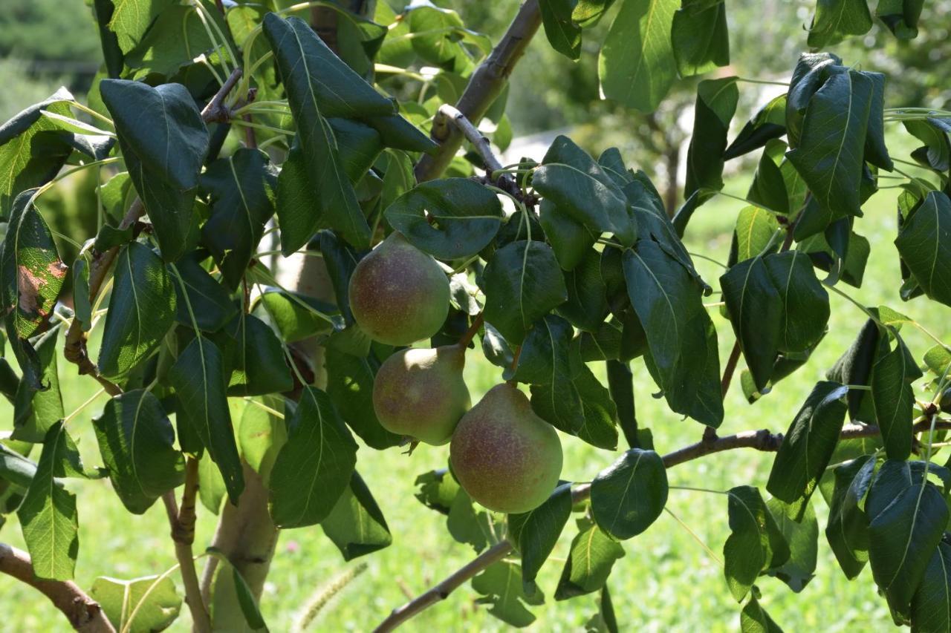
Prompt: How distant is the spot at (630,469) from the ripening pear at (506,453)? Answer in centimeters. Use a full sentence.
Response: Going straight from the ripening pear at (506,453) to the spot at (630,469) covers 15.3 cm.

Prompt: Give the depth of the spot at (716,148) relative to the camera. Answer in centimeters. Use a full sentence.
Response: The depth of the spot at (716,148) is 103.1 cm.

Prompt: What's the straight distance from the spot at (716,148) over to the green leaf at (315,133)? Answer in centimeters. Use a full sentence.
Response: Going straight from the spot at (716,148) to the green leaf at (315,133) covers 31.5 cm.

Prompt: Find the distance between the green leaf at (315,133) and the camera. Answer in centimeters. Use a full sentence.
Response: The green leaf at (315,133) has a depth from the camera of 82.2 cm.

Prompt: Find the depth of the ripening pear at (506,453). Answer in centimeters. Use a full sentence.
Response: From the viewpoint of this photo, the ripening pear at (506,453) is 81.9 cm away.

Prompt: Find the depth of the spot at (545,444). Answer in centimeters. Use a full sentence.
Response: The depth of the spot at (545,444) is 83.6 cm.

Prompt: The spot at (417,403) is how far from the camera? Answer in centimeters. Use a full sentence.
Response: The range from the camera to the spot at (417,403) is 82.5 cm.

